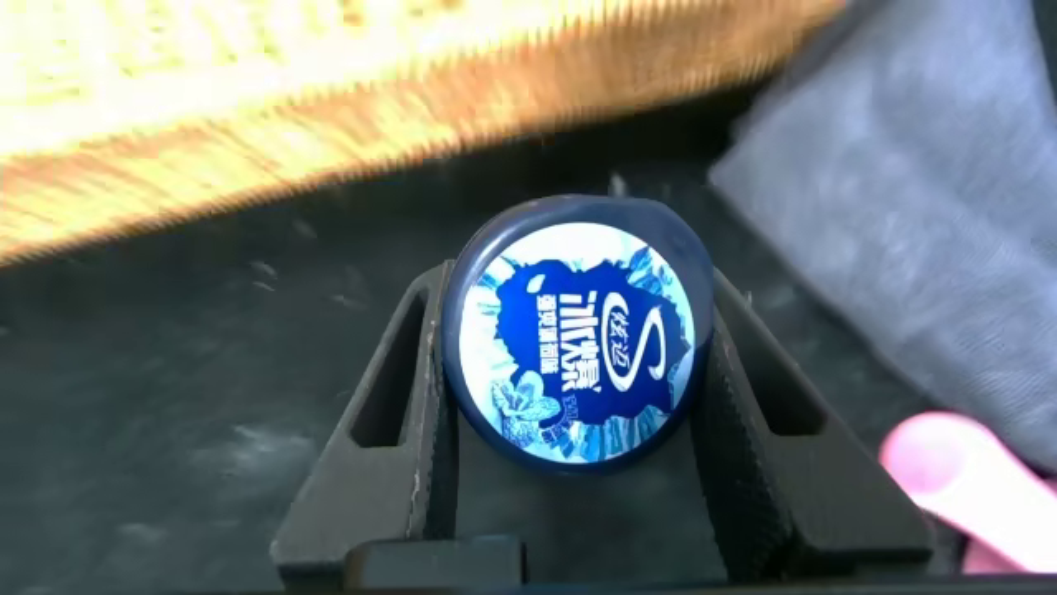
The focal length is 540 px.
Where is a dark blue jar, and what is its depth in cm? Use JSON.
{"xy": [578, 319], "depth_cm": 8.9}
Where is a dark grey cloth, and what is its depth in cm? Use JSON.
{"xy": [886, 172], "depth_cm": 14.6}
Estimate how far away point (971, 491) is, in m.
0.109
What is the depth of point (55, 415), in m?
0.163
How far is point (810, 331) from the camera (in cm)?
17.3
